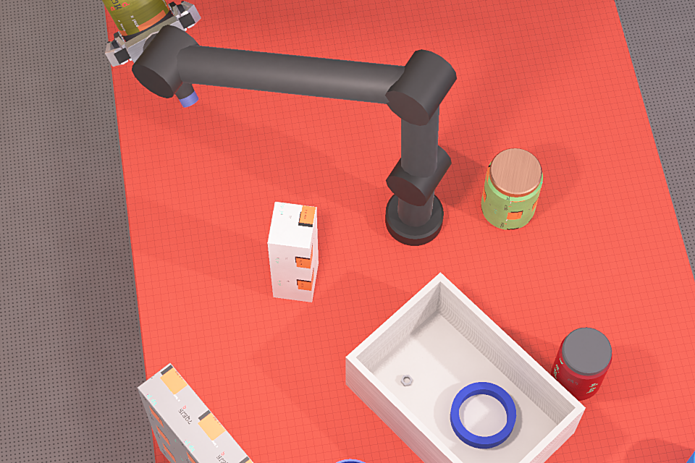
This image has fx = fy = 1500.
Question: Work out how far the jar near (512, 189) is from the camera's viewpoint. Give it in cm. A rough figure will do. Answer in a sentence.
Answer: The photo places the jar near (512, 189) at a depth of 234 centimeters.

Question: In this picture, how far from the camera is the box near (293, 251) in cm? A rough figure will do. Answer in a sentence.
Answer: Along the camera's viewing axis, the box near (293, 251) is 223 centimeters out.

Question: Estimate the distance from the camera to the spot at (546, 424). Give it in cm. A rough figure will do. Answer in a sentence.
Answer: The z-distance from the camera to the spot at (546, 424) is 231 centimeters.

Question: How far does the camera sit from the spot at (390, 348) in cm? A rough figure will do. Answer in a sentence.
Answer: The spot at (390, 348) lies at roughly 234 centimeters from the camera.

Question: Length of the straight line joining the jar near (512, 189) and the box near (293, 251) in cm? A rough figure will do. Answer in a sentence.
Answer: Between the jar near (512, 189) and the box near (293, 251), the distance is 37 centimeters.

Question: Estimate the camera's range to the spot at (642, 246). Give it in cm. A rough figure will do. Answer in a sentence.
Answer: The range from the camera to the spot at (642, 246) is 244 centimeters.

